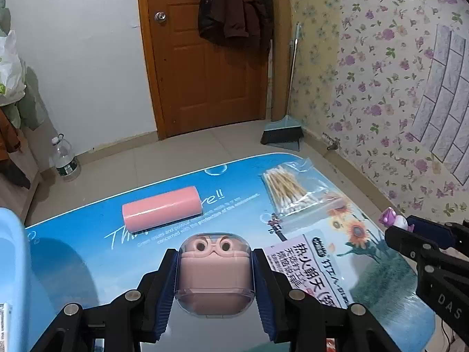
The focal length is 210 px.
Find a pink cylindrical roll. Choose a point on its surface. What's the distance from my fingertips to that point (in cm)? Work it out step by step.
Where the fingertips would meet: pixel (214, 255), depth: about 13.1 cm
Pink cylindrical roll: pixel (177, 204), depth: about 22.6 cm
Forward = object depth - fingertip depth = 22.6 - 13.1 = 9.5 cm
Right of the fingertips: about -3.9 cm
Down from the fingertips: about -2.9 cm
Straight-line distance = sqrt(forward^2 + right^2 + down^2) = sqrt(9.5^2 + (-3.9)^2 + (-2.9)^2) = 10.7 cm
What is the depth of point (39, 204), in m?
1.081
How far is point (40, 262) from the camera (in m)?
0.195
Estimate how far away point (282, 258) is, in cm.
18.5
